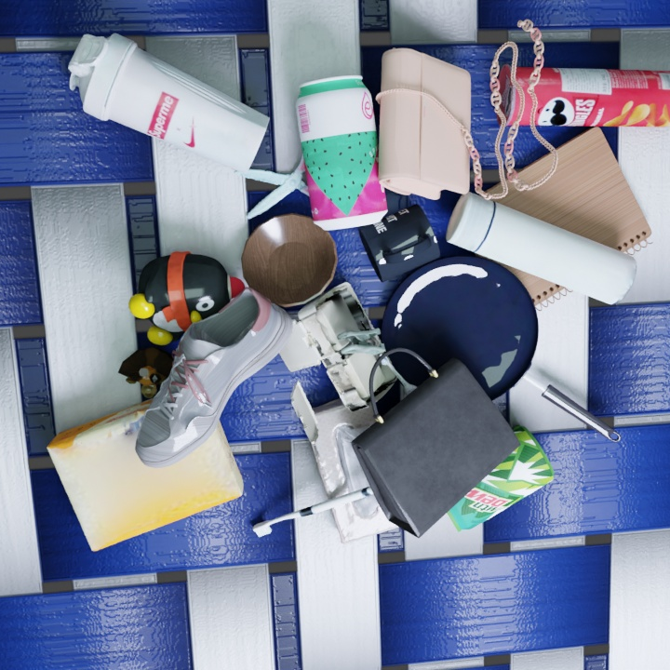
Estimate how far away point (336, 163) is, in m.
0.945
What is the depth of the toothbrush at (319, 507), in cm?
107.9
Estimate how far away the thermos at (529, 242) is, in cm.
104.2
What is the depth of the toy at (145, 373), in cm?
101.6
